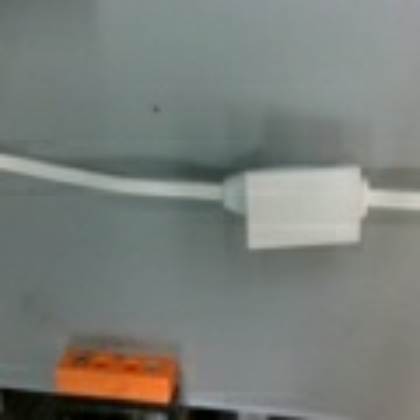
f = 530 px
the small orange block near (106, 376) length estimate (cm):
6
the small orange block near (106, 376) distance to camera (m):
0.26
